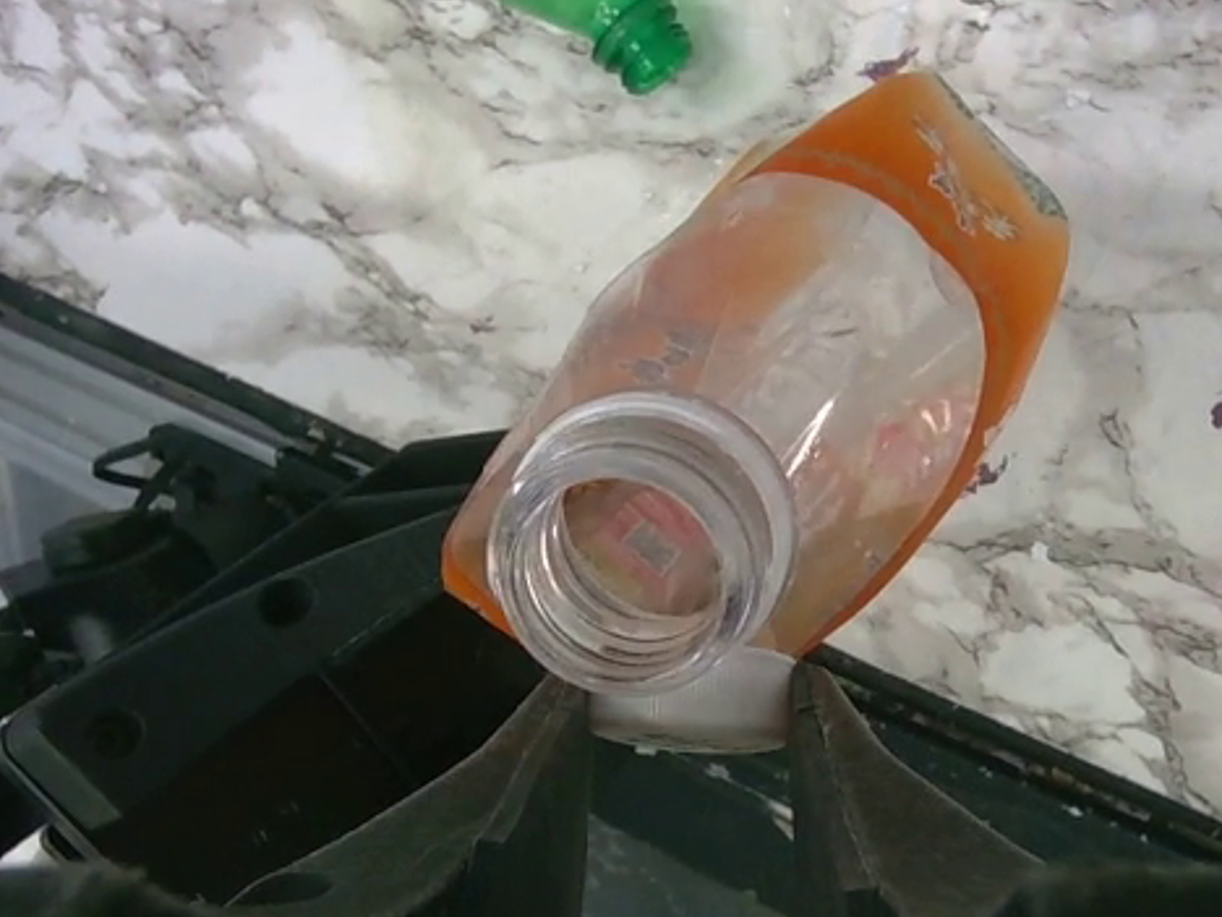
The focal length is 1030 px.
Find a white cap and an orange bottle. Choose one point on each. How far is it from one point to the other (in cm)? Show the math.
White cap: at (737, 706), depth ≈ 14.1 cm
Orange bottle: at (771, 406), depth ≈ 14.1 cm
Gap across the image ≈ 4.2 cm
Depth gap = 14.1 - 14.1 = 0.0 cm
Distance = √(gap across the image² + depth gap²) = √(4.2² + 0.0²) = 4.2 cm
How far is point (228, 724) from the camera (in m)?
0.169
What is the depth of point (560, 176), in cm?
39.4
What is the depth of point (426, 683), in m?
0.215
